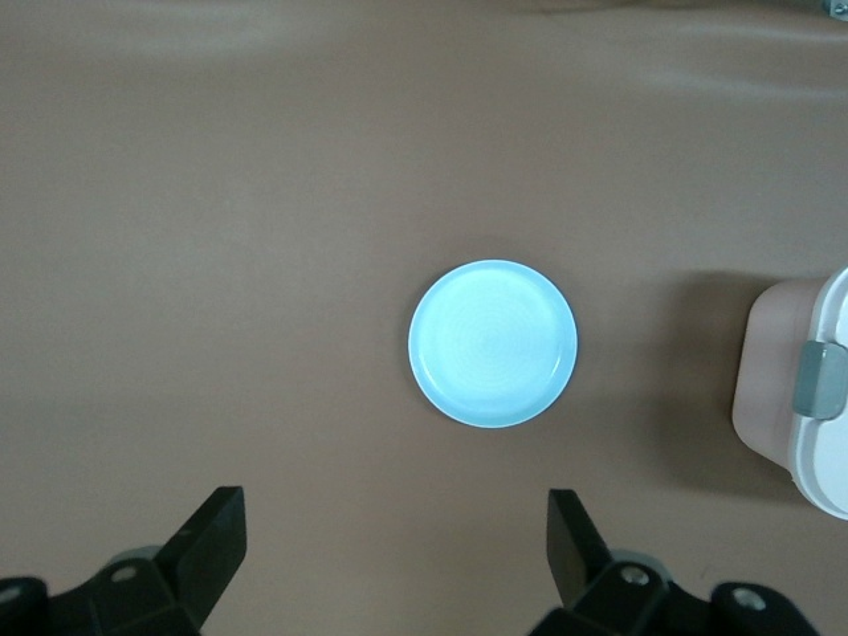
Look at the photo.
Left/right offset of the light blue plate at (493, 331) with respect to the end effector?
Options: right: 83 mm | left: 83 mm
right: 83 mm
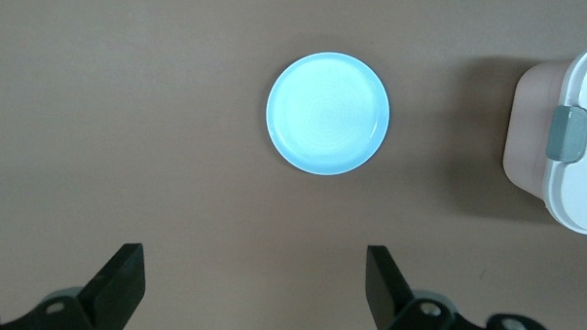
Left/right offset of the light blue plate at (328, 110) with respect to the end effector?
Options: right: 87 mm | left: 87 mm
right: 87 mm
